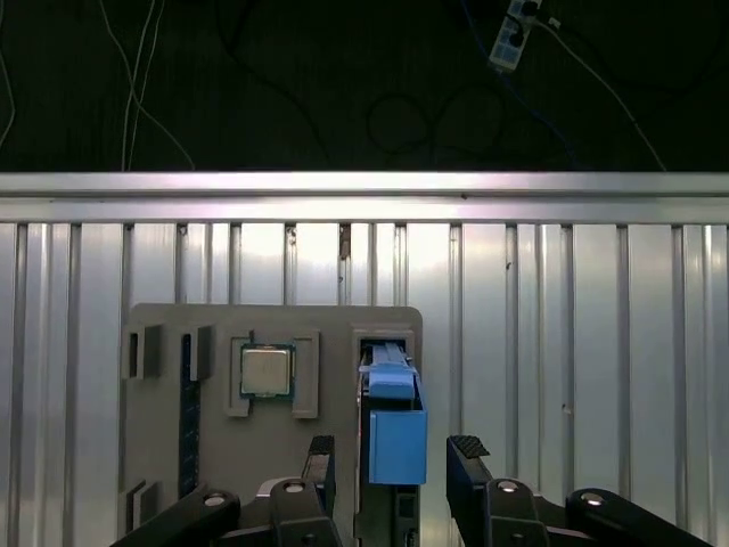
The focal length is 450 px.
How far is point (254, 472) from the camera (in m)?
0.314
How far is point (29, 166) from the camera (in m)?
1.202
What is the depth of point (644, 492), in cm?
31.6
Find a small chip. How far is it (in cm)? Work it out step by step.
Position in the image: (264, 365)
Edges: (242, 372), (291, 372)
Size in the image = 291 - 242 = 49 px
True size ≈ 3.3 cm
Distance from the camera = focal length · true size / size in the image = 450 · 3.3 / 49 = 30.3 cm
